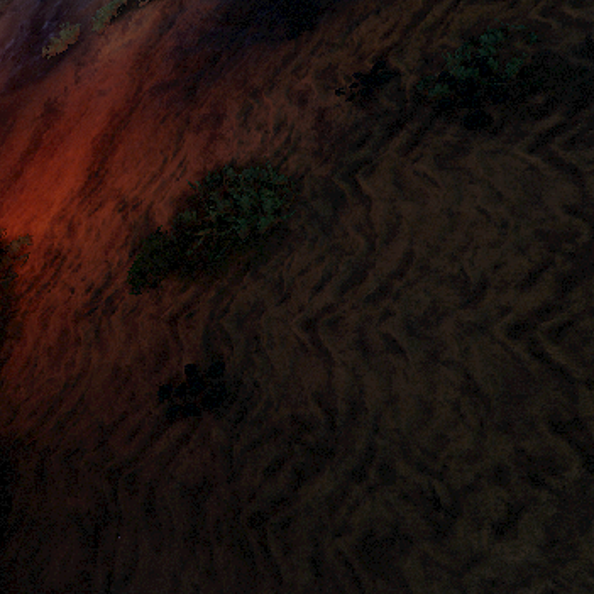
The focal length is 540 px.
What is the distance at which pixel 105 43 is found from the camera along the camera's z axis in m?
9.10

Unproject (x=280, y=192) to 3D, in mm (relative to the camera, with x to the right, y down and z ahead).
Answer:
(-176, -952, 4916)

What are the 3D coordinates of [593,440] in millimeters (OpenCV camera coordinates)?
(1452, 717, 2918)

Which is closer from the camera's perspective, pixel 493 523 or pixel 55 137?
pixel 493 523

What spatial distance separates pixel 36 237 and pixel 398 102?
4.81 meters

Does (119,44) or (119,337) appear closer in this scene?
(119,337)

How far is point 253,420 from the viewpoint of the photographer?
386 centimetres

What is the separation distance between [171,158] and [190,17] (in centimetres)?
304

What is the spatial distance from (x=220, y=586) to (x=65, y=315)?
3425 millimetres

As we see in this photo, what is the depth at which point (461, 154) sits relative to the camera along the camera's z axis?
4.24m

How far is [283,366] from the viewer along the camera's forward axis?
13.1ft

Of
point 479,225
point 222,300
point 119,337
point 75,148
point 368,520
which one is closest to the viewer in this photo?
point 368,520

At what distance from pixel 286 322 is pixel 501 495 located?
186 centimetres

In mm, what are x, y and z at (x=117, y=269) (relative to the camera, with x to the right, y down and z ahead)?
(-1930, -290, 5583)

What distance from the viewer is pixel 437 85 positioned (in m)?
4.56

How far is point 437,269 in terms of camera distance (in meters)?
3.81

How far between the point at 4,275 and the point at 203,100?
343cm

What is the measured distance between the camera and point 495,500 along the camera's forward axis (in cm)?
295

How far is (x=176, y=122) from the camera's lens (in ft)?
21.2

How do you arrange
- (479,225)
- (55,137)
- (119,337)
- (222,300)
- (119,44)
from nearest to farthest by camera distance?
(479,225)
(222,300)
(119,337)
(55,137)
(119,44)

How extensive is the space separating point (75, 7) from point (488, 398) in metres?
11.9

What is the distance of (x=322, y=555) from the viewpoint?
3.21 metres
